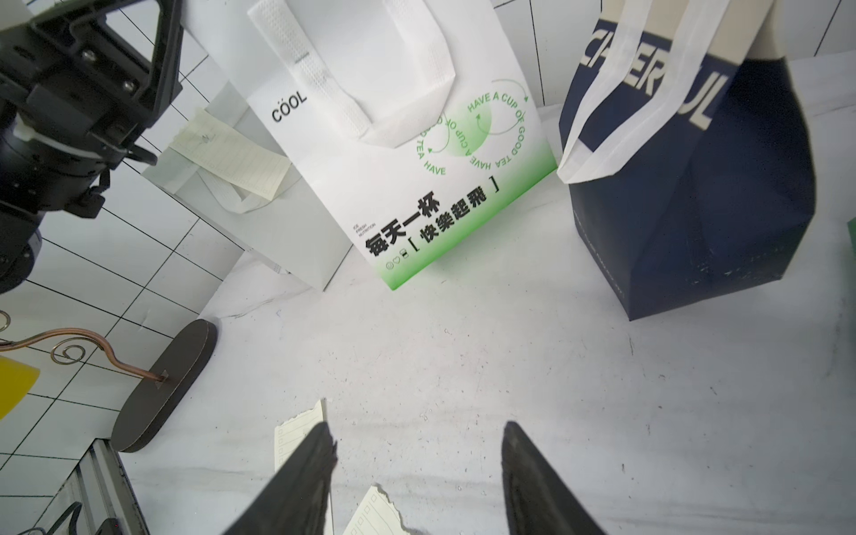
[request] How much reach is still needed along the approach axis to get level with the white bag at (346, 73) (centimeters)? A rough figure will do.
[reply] 21 centimetres
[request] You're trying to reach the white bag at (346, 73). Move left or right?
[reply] left
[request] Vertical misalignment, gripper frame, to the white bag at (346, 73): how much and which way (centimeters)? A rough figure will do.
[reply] up: 11 centimetres
